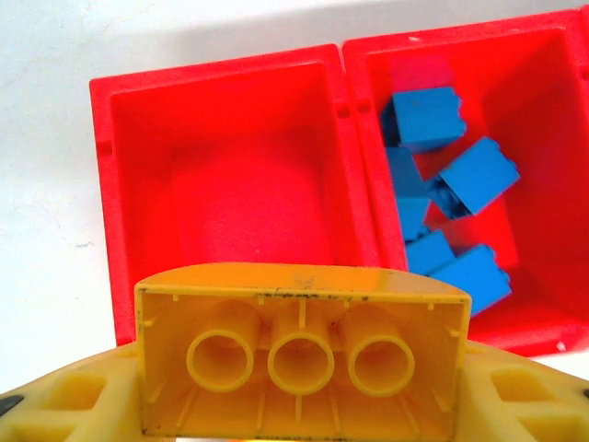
need width of the blue lego at pixel x=481, y=174
Give it in cm. Tell me briefly. I'd put it at 3.3 centimetres.
